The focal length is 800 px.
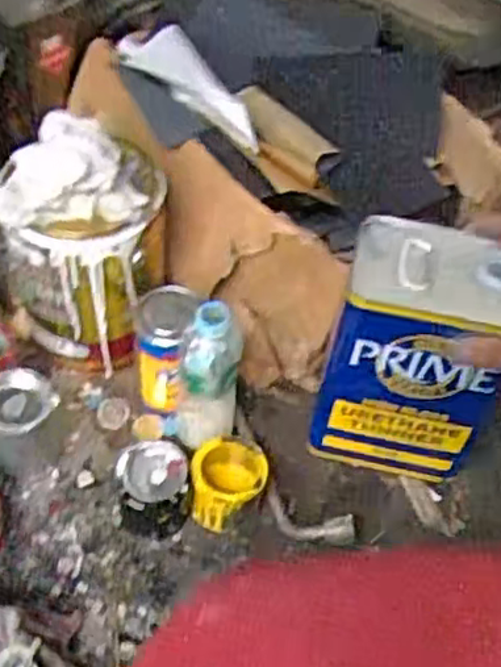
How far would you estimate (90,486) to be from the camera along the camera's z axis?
0.830 m

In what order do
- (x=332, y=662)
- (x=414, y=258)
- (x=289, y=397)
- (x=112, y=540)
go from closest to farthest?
(x=332, y=662) < (x=414, y=258) < (x=112, y=540) < (x=289, y=397)

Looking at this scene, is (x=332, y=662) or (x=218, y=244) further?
(x=218, y=244)

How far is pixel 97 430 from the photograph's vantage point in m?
0.875

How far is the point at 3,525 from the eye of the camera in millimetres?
780

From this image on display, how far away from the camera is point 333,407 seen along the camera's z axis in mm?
802

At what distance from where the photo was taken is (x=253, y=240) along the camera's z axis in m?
0.835

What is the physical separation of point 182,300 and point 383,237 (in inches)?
8.13

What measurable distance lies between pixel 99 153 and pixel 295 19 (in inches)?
16.95

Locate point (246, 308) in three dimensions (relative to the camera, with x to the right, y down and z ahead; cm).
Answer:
(-0.5, -2.6, 88.4)

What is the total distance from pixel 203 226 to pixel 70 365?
21.5 cm

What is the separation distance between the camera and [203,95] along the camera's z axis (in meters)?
0.915

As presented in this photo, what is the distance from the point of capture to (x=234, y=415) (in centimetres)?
85.5

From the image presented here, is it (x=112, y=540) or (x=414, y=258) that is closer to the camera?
(x=414, y=258)

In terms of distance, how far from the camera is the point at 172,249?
2.807ft

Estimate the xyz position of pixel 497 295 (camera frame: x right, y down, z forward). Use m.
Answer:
(0.209, -0.030, 0.713)

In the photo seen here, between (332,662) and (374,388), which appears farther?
(374,388)

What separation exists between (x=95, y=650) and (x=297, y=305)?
408mm

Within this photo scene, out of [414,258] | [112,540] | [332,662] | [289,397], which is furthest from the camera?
[289,397]

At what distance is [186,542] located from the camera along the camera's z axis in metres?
0.802

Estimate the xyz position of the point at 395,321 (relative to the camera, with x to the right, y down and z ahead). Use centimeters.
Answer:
(12.1, -0.8, 70.0)

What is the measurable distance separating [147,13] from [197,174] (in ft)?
1.338

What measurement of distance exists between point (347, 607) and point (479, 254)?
0.440m
